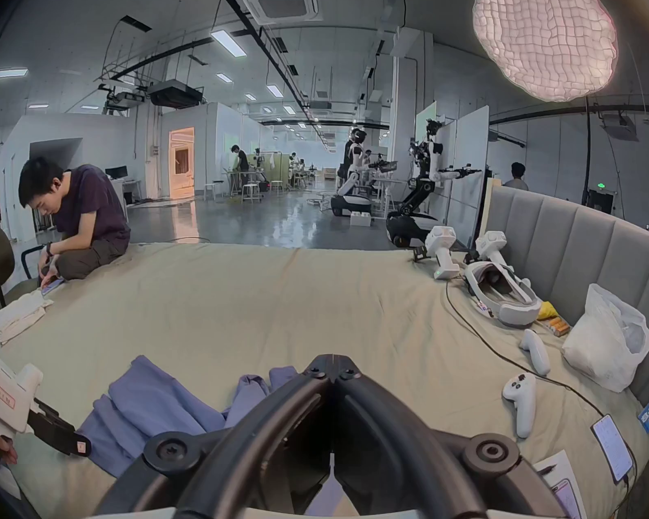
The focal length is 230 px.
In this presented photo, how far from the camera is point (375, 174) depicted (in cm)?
394.7

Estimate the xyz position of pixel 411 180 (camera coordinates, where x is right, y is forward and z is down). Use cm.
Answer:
(101.7, 248.9, -92.9)

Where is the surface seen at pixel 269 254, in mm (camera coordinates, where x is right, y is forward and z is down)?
(-219, 909, -19)

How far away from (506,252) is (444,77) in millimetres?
7092

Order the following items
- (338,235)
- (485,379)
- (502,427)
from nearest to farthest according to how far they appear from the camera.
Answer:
(502,427)
(485,379)
(338,235)

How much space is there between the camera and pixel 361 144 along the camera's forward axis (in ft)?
12.050

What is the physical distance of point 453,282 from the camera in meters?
0.715

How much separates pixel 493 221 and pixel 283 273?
36.70 inches

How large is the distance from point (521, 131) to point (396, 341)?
29.929 ft

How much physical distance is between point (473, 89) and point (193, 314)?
27.214 feet

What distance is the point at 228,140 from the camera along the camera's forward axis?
6134mm

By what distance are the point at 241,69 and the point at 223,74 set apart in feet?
1.999

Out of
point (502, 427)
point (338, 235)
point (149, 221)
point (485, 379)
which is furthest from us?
point (149, 221)

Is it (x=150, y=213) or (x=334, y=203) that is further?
(x=150, y=213)

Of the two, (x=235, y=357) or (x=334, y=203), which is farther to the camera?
(x=334, y=203)

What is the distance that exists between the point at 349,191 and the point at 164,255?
3.564m

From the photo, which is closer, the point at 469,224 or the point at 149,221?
the point at 469,224

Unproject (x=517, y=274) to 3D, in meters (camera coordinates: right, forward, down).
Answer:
(0.740, 0.687, 0.061)

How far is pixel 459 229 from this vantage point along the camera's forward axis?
8.881ft

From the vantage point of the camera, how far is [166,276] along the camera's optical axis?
67.9cm

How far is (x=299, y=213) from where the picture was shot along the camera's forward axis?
420.2 centimetres

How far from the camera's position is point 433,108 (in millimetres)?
2863

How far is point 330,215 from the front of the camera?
4.156 m
